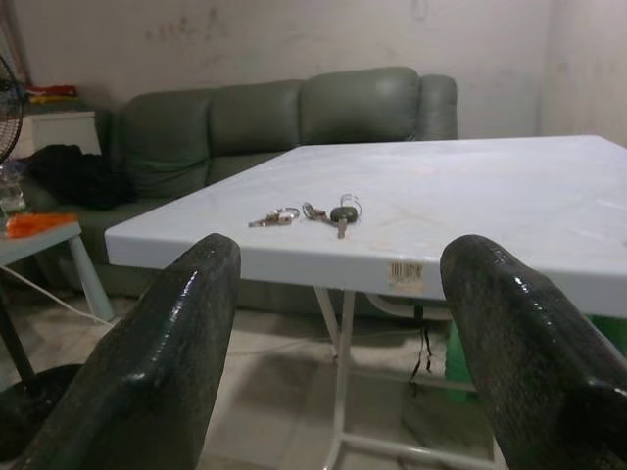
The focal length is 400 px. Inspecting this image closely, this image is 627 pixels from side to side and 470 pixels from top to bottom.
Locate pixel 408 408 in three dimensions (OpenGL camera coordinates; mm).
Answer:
(255, -477, -1059)

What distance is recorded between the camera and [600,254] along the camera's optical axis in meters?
0.33

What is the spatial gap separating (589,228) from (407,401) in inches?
33.07

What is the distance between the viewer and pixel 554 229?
39.4 centimetres

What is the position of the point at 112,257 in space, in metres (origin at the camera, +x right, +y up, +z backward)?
(-0.251, -0.033, -0.496)

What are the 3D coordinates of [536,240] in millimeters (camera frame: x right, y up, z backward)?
(210, -9, -371)

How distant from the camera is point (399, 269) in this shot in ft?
1.17

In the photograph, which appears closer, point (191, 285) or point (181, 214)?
point (191, 285)

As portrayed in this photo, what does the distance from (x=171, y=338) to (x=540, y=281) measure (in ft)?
0.21

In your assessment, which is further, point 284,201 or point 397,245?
point 284,201

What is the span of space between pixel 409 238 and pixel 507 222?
113 millimetres

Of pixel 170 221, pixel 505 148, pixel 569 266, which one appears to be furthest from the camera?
pixel 505 148

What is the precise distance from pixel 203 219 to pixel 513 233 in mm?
369

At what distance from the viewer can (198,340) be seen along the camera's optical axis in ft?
0.22

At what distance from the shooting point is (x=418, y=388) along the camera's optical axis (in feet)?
3.70

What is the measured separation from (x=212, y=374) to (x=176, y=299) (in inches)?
0.75

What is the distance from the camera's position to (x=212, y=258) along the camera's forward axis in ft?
0.28

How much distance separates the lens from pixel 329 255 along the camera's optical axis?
38.1 centimetres

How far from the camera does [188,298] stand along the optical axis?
69 millimetres

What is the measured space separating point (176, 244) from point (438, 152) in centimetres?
60.9

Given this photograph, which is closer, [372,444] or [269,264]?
[269,264]

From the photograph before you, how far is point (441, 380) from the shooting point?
0.96m

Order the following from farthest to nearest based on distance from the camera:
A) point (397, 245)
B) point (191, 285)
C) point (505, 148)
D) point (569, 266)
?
point (505, 148) > point (397, 245) > point (569, 266) > point (191, 285)
